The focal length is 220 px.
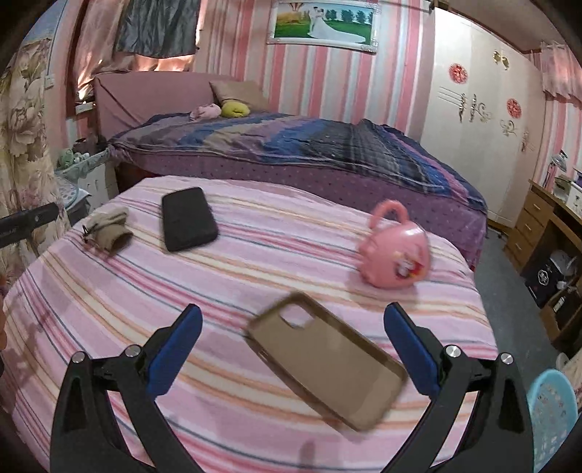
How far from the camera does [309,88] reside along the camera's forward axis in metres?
2.25

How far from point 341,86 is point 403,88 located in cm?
74.0

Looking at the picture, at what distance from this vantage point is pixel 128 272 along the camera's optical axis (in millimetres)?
227

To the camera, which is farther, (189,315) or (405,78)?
(405,78)

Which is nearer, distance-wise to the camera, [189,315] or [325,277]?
[189,315]

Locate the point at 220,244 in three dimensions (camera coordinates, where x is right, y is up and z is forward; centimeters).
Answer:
(-9.7, -0.8, 29.3)

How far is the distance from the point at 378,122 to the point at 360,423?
2773mm

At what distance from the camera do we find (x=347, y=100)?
2.21 metres

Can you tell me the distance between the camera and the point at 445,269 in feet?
0.92

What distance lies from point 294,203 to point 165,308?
0.26 meters

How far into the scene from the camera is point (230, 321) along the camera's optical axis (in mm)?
201

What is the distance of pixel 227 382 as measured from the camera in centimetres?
14.9

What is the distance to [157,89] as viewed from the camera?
1289 millimetres

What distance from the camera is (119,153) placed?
96.0cm

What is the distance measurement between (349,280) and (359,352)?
0.10m

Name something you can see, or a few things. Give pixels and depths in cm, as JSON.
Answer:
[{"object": "striped blanket", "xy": [255, 261], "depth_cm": 27.3}]

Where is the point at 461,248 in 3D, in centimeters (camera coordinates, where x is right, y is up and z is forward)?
(68.5, -3.9, 71.3)

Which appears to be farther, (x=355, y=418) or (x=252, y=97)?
(x=252, y=97)
